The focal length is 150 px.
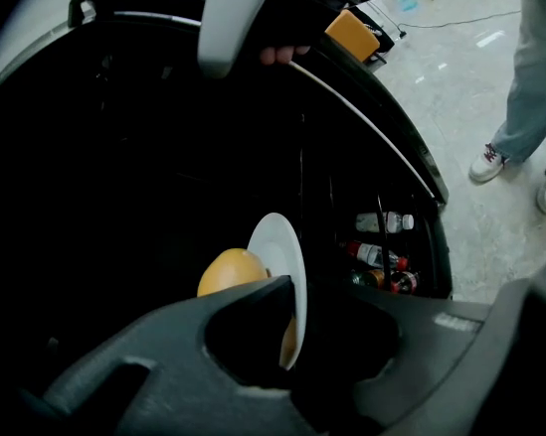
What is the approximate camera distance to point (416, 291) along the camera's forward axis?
0.766 ft

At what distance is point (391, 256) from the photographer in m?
0.324

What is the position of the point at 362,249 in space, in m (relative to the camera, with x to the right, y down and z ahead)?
(0.257, 0.098, 0.387)

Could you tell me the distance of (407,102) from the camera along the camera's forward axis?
48.9cm

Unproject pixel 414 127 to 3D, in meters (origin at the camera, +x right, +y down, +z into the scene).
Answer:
(0.258, -0.165, 0.175)

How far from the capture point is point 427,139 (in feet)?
1.372

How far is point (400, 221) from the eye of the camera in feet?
1.035

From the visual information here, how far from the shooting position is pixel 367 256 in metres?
0.371

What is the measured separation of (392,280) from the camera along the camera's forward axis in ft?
0.808

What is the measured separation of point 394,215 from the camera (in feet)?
1.083

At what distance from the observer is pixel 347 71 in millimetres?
119
